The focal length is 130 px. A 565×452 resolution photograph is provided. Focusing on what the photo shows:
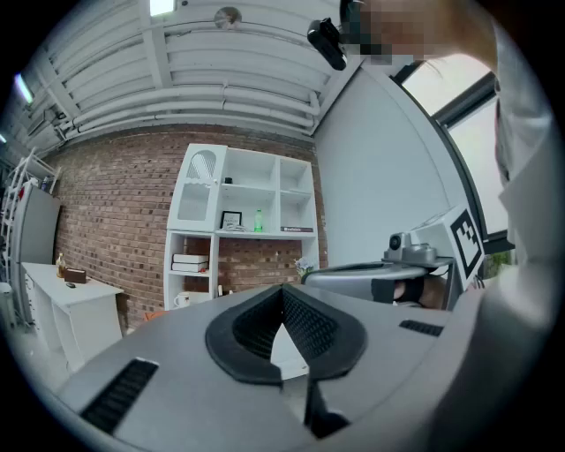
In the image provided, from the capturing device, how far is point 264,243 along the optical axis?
1132 mm

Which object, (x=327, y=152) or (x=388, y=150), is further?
(x=327, y=152)

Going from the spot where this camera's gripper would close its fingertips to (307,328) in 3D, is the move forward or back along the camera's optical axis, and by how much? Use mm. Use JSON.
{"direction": "back", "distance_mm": 44}

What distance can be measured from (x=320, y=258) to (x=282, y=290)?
4.139 feet

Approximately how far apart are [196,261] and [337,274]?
2.802 feet

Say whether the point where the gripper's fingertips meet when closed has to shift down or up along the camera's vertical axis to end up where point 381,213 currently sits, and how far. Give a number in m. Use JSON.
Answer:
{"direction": "up", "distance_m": 0.104}

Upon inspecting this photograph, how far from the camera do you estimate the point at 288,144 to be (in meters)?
1.492

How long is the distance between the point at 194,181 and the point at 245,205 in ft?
1.448

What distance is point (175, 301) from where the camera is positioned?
60.1 centimetres

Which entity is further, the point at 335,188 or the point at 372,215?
the point at 335,188

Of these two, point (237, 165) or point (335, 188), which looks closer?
point (237, 165)

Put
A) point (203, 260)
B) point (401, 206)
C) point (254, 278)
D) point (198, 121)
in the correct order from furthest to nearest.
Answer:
1. point (198, 121)
2. point (254, 278)
3. point (203, 260)
4. point (401, 206)

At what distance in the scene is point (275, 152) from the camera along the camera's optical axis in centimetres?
140.5

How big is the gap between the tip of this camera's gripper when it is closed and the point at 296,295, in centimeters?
2.4

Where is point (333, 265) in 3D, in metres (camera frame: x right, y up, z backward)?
(0.520, -0.436, -1.208)

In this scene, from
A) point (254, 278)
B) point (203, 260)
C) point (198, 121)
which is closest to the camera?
point (203, 260)

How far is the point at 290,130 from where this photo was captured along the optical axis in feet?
5.030

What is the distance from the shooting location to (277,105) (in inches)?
46.42

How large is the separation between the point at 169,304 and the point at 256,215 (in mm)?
829

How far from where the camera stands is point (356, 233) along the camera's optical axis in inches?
38.94

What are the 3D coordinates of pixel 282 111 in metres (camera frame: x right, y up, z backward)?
(0.024, 1.158, -1.180)

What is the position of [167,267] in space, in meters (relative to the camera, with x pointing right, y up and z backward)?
(-0.658, -0.278, -0.618)

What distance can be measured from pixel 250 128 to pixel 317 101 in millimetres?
837

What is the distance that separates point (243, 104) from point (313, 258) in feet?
5.202

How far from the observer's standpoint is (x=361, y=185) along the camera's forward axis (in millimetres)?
954

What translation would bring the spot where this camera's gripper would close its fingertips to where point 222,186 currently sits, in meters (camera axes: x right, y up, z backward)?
(-0.402, 0.285, -0.743)

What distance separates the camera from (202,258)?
80.0cm
